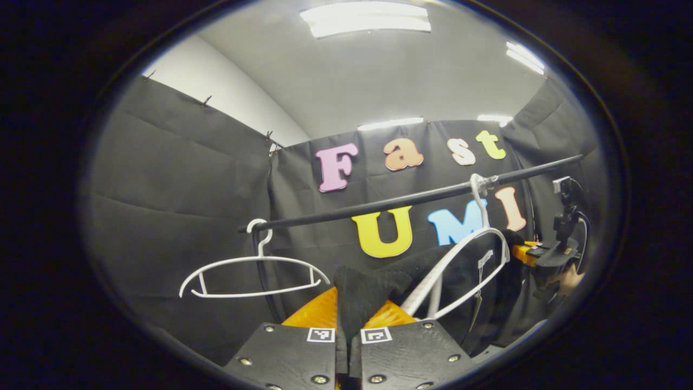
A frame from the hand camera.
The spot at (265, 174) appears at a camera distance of 119.5 cm.
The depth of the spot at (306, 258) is 98.0 cm.
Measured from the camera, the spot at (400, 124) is 110.1 cm away.
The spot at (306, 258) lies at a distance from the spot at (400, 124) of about 120.2 cm.
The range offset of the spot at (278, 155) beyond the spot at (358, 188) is 27.2 cm.
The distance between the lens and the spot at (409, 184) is 95.6 cm.
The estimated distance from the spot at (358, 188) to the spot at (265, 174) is 71.4 cm.
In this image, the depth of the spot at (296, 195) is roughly 117.3 cm.
